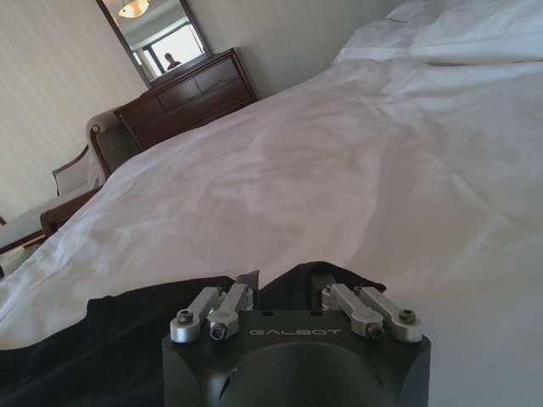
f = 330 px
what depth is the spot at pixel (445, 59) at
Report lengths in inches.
26in
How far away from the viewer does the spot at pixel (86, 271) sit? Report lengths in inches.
21in
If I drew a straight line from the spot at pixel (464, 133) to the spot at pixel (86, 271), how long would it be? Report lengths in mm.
587mm
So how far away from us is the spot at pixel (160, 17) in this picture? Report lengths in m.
2.87m
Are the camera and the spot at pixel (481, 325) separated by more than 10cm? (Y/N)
Y
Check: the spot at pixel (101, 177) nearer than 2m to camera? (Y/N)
N
